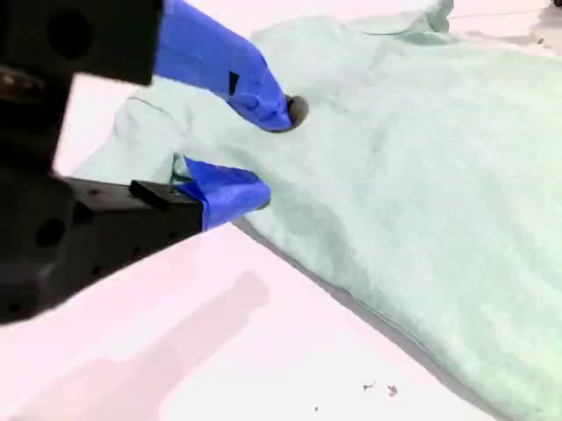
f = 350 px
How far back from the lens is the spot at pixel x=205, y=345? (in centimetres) The camera is 8.8 centimetres from the spot at pixel x=205, y=345.
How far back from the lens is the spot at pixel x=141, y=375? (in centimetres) The camera is 8.3 centimetres from the spot at pixel x=141, y=375.
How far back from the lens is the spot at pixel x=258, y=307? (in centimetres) The camera is 9.5 centimetres from the spot at pixel x=258, y=307.
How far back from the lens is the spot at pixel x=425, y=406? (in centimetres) The camera is 7.9 centimetres from the spot at pixel x=425, y=406.
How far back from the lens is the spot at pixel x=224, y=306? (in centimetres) The camera is 9.5 centimetres from the spot at pixel x=224, y=306.
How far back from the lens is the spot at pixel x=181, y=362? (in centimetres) The camera is 8.5 centimetres from the spot at pixel x=181, y=362.
